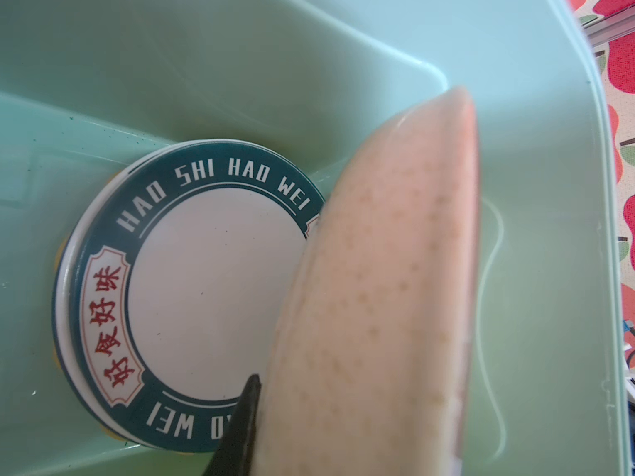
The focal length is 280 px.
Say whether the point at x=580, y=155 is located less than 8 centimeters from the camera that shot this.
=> No.
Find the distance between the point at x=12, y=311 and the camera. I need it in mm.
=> Depth: 140 millimeters.
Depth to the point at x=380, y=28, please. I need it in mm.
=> Looks like 112 millimeters.
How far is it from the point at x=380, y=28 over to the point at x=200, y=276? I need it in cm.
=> About 14.9 centimeters.
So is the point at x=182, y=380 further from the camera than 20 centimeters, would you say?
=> No.
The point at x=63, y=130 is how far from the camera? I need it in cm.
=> I'd estimate 15.5 centimeters.
